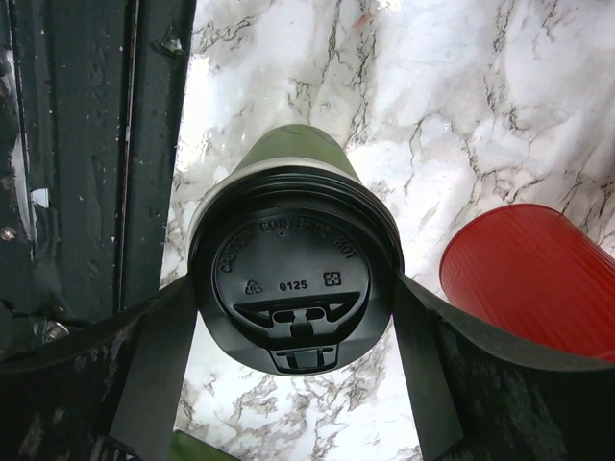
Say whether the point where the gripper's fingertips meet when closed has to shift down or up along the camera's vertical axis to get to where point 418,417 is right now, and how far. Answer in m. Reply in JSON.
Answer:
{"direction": "down", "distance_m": 0.036}

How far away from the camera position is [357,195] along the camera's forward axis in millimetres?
139

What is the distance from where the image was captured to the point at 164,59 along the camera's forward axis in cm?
22.7

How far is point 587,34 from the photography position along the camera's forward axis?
214mm

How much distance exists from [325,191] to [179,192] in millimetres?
164

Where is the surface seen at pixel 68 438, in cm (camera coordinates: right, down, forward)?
(-4.4, 3.8, 6.9)

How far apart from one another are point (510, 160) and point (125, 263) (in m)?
0.30

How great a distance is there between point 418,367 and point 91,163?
9.83 inches

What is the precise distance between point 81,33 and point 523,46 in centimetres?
25.7

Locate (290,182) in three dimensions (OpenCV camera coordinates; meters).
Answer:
(-0.007, -0.017, 0.133)

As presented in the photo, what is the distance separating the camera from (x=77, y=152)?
25.3cm

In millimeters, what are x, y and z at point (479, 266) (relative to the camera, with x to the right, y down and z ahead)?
(112, 23, 250)

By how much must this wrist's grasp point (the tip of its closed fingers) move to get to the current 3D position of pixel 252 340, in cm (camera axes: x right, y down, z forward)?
(-1.7, 2.4, 0.2)

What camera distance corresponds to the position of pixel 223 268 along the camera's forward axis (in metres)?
0.14

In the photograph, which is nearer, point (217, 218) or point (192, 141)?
point (217, 218)

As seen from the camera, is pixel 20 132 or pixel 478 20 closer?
pixel 478 20

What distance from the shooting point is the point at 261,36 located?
8.49 inches

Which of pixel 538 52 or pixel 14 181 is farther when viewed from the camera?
pixel 14 181

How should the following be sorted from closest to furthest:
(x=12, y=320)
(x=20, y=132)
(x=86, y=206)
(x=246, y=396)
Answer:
(x=20, y=132) → (x=86, y=206) → (x=12, y=320) → (x=246, y=396)

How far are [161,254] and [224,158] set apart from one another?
9.9 centimetres

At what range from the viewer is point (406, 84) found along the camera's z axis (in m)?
0.23

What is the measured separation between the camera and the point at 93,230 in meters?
0.28

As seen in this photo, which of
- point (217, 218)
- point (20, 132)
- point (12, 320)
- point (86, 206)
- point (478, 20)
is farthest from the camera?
point (12, 320)

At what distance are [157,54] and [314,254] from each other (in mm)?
173

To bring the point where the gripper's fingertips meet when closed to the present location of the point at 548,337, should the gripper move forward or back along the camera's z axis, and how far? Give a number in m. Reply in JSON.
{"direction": "forward", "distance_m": 0.035}

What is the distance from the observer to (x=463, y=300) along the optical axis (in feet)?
0.84

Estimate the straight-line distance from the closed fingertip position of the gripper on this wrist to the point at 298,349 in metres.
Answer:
0.03
